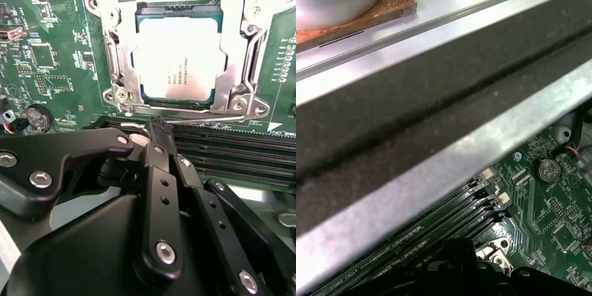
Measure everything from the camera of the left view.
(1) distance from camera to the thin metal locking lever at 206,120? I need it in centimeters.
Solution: 15.1 centimeters
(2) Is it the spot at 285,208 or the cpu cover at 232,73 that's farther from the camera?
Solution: the spot at 285,208
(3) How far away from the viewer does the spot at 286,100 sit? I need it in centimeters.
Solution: 13.2 centimeters
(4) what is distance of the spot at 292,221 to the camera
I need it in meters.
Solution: 0.153 meters
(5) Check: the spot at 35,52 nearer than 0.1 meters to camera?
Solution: no
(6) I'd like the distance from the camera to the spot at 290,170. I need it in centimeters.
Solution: 15.3 centimeters
